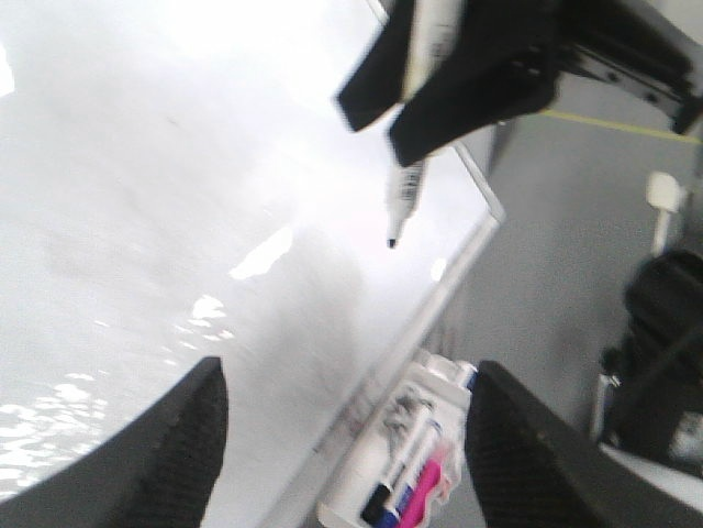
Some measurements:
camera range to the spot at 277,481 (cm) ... 31.1
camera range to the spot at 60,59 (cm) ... 29.9
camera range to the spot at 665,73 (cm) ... 18.5
